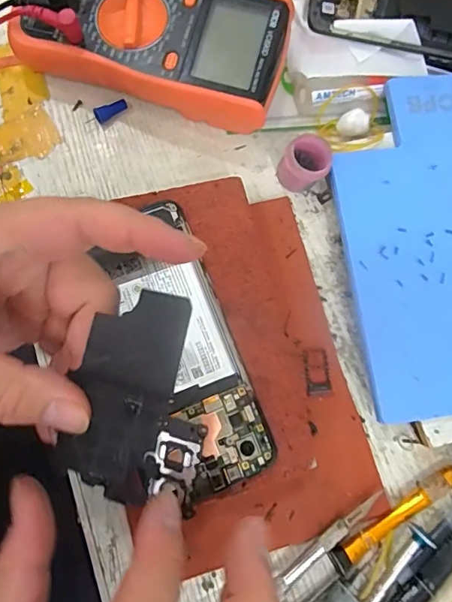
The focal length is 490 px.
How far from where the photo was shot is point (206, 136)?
0.34 m

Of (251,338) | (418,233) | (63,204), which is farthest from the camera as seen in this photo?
(418,233)

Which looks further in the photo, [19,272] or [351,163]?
[351,163]

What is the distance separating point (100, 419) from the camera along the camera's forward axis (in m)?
0.20

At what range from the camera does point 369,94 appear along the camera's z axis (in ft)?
1.09

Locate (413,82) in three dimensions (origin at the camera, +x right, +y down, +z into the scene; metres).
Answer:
(0.129, -0.154, 0.331)

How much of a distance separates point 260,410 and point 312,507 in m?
0.07

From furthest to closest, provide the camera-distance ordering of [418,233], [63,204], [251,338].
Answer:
1. [418,233]
2. [251,338]
3. [63,204]

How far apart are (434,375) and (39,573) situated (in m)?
0.23

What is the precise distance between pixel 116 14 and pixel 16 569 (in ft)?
1.00

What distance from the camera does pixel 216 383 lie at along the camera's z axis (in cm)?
27.7

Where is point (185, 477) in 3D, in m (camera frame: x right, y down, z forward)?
(-0.017, 0.066, 0.199)

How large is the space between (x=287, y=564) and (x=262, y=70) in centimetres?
29.5

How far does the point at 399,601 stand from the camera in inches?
12.09

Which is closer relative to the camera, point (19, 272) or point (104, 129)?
point (19, 272)

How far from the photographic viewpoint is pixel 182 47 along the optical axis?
0.957 feet

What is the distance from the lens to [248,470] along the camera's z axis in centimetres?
27.5

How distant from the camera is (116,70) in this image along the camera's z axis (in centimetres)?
29.2

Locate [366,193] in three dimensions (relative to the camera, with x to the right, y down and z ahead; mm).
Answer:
(90, -74, 319)

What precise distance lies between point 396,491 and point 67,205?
26.3 centimetres

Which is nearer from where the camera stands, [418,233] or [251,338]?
[251,338]

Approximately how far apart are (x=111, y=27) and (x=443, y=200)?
244 mm

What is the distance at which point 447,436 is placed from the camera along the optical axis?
31.5 centimetres
